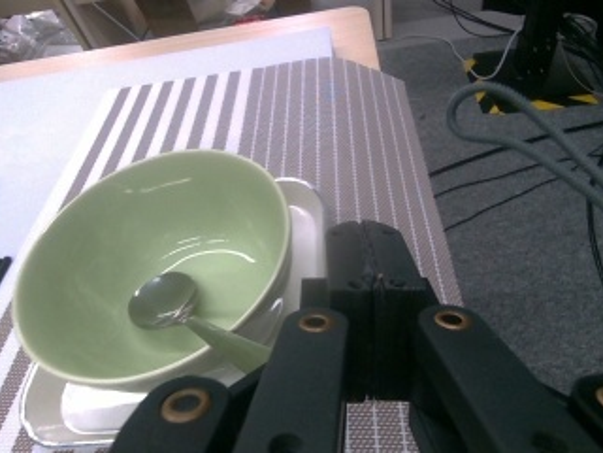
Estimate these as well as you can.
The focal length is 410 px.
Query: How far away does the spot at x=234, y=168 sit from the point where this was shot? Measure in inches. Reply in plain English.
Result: Roughly 8.3 inches from the viewpoint.
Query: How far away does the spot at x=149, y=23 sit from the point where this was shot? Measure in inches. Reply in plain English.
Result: Roughly 73.1 inches from the viewpoint.
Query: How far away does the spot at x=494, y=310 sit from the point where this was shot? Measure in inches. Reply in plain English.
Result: Roughly 34.4 inches from the viewpoint.
